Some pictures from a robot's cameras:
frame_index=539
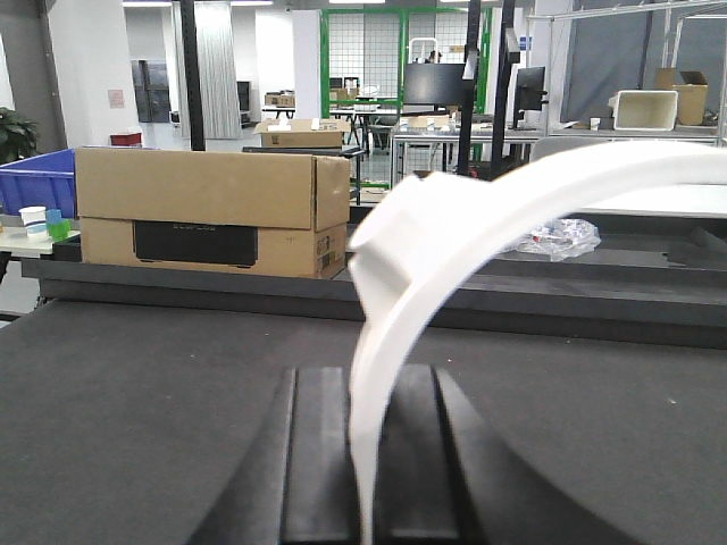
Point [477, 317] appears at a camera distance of thirty-eight inches.
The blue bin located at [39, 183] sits seventy-six inches from the camera.
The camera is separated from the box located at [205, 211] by forty-one inches.
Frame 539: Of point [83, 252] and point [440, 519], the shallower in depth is point [440, 519].
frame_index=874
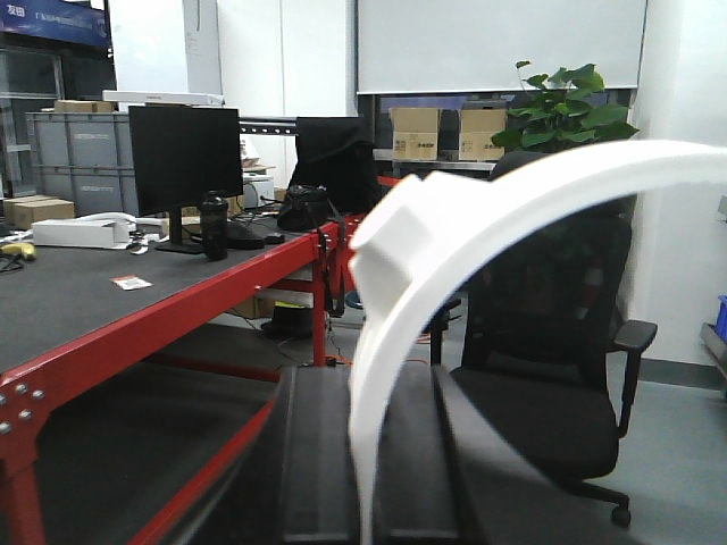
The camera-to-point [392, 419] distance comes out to four inches.
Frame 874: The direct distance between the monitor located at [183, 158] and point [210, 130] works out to seven inches.
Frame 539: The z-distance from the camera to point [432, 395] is four inches.
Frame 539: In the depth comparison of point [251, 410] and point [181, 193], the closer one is point [251, 410].
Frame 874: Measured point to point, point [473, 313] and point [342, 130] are forty-five inches apart.
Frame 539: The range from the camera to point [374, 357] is three inches.
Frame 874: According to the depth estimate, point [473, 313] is seventy-six inches from the camera.
